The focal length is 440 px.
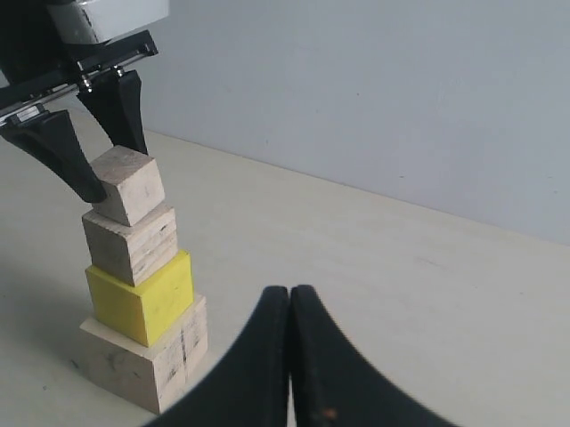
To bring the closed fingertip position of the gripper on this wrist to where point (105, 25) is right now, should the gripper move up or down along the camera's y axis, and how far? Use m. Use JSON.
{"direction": "up", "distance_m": 0.128}

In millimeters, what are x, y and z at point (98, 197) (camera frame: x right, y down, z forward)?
(-130, 1, 309)

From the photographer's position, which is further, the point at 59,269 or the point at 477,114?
the point at 477,114

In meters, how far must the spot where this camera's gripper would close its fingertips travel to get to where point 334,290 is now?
0.44

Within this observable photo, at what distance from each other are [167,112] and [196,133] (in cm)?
7.0

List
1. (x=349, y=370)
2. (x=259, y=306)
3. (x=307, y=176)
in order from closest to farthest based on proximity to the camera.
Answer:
1. (x=349, y=370)
2. (x=259, y=306)
3. (x=307, y=176)

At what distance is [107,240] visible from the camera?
32.8 centimetres

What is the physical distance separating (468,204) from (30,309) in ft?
2.01

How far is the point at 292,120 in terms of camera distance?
0.75m

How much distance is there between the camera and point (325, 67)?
67.8cm

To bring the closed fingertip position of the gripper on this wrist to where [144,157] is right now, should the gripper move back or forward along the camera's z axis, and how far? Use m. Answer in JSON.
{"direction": "forward", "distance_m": 0.212}

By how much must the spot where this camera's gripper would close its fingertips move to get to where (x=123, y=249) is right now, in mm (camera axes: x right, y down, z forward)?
(-119, 6, 202)

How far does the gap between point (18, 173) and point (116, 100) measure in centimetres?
51.6

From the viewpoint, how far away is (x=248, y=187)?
0.74 metres

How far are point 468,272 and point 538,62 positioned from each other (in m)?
0.28

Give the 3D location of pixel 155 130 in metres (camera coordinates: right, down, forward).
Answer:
(-0.260, -0.131, 0.892)

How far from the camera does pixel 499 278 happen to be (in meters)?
0.59

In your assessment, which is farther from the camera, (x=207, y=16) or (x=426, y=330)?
(x=207, y=16)

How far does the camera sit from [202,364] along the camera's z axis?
44.7cm

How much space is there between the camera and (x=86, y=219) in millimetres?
330

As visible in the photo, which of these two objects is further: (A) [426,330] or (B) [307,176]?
(B) [307,176]

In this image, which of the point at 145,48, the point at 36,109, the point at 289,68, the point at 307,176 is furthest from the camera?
the point at 307,176

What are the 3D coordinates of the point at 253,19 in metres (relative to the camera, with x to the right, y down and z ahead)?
(-0.047, -0.275, 0.689)

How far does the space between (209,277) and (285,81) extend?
1.141 ft

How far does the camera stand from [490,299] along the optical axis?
21.81 inches

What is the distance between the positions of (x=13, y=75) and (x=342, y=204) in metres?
0.52

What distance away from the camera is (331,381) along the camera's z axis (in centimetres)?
7.3
